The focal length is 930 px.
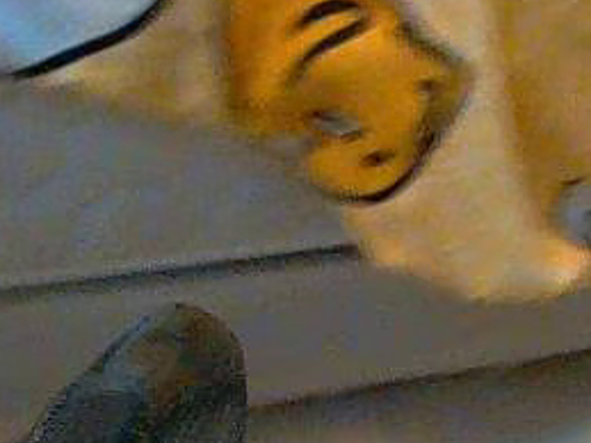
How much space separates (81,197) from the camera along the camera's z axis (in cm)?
49.3

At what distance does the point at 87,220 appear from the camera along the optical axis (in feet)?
1.68

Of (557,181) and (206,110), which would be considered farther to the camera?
(557,181)

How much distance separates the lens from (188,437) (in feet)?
0.28

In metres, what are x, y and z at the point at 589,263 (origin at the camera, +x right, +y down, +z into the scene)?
(0.188, 0.027, 0.570)

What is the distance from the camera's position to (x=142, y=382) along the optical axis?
0.08 m

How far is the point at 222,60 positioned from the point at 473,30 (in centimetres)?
10.5

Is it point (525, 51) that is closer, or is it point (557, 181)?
point (525, 51)

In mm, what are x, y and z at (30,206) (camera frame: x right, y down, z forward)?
(-132, -7, 493)

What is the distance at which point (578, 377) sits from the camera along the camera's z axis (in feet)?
2.60

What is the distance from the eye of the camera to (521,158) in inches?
19.05

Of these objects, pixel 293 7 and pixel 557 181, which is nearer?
pixel 293 7

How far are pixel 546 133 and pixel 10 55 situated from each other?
259 mm

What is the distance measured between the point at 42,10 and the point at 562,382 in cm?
58.0

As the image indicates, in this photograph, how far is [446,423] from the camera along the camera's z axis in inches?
30.38

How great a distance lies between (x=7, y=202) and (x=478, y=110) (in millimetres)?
244

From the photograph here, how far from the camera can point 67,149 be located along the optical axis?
461 mm

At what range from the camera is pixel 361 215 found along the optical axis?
0.44 m

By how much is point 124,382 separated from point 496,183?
343 mm

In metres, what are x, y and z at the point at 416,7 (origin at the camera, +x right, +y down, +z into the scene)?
(0.049, -0.085, 0.367)
